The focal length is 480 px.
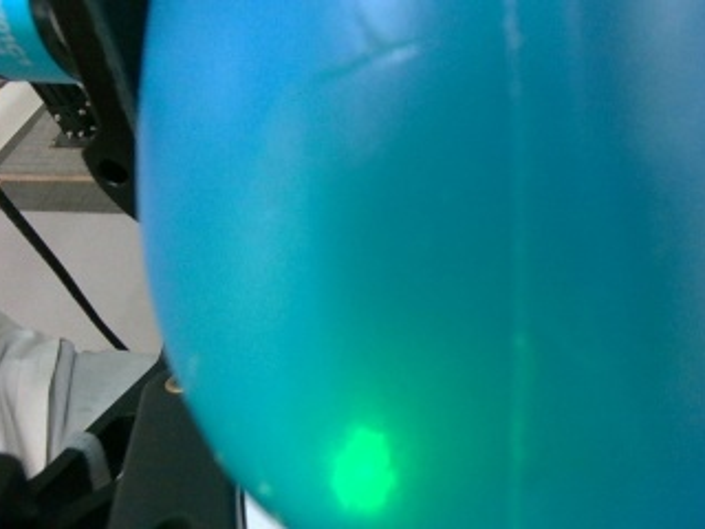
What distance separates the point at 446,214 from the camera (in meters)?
0.046

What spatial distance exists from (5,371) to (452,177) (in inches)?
17.87

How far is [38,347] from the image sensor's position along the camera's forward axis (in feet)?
1.386

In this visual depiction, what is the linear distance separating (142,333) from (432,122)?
1142 mm

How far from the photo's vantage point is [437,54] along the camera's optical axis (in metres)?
0.044

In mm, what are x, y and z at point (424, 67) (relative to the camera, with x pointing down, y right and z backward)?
(-18, 7, -44)

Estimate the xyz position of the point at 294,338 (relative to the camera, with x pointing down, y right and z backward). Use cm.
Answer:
(0.8, -0.6, -5.4)

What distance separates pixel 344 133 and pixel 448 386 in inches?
1.10

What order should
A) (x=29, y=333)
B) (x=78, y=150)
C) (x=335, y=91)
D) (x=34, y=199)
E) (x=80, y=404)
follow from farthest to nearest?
(x=78, y=150)
(x=34, y=199)
(x=29, y=333)
(x=80, y=404)
(x=335, y=91)

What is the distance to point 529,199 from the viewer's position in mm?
45

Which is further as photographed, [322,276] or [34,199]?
[34,199]

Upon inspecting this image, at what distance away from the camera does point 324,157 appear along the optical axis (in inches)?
1.87

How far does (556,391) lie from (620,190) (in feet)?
0.071

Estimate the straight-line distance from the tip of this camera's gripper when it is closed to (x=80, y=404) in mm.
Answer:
373

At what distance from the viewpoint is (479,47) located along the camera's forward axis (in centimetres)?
4.3

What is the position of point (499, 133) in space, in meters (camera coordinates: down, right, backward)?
(-0.012, 0.014, -0.044)

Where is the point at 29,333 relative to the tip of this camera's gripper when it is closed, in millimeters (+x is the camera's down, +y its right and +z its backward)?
(56, -303, -331)

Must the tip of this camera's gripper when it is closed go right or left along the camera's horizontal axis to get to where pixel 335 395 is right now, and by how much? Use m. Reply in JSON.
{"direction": "left", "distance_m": 0.017}

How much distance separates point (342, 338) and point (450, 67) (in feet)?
0.095

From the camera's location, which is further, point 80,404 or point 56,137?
point 56,137

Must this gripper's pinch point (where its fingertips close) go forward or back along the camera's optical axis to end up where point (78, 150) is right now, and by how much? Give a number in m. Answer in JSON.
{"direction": "forward", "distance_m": 1.407}

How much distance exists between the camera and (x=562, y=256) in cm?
4.6

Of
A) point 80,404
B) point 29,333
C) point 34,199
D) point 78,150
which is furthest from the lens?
point 78,150

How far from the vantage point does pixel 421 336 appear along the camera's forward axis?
0.049 meters

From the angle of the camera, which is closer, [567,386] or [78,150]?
[567,386]

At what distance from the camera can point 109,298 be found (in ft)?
3.758

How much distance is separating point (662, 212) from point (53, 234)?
1.499 metres
